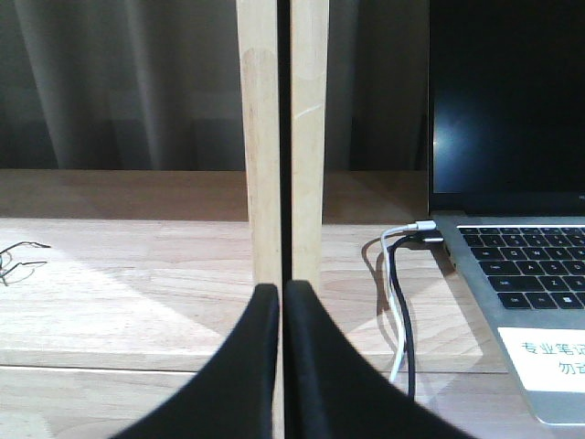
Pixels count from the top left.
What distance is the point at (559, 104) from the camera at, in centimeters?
about 43.5 cm

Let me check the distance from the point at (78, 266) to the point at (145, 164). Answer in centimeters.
about 29.5 cm

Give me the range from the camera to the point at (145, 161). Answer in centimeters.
about 66.4 cm

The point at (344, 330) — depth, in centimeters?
about 32.8 cm

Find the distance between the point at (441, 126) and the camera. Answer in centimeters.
about 43.8 cm

